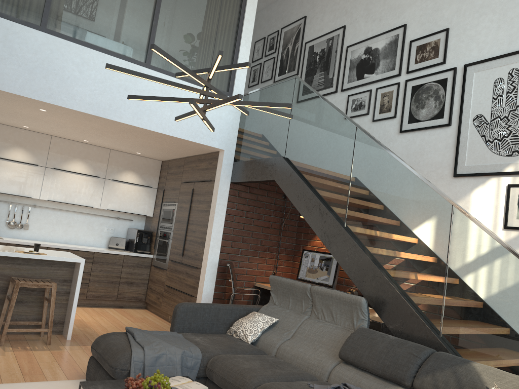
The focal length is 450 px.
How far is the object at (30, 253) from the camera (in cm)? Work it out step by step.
Edges: (14, 250), (46, 254)
Real size ≈ 33.3 cm
Size in the image = sqrt((46 - 14)^2 + (254 - 250)^2) = 32 px
Distance = focal length * real size / size in the image = 450 * 33.3 / 32 = 468.3 cm
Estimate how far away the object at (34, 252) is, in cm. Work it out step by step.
Edges: (28, 251), (43, 253)
Real size ≈ 16.0 cm
Size in the image = sqrt((43 - 28)^2 + (253 - 251)^2) = 15 px
Distance = focal length * real size / size in the image = 450 * 16.0 / 15 = 480.0 cm
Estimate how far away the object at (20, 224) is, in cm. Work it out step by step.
Edges: (17, 204), (14, 228)
Real size ≈ 35.9 cm
Size in the image = sqrt((17 - 14)^2 + (228 - 204)^2) = 24 px
Distance = focal length * real size / size in the image = 450 * 35.9 / 24 = 673.1 cm
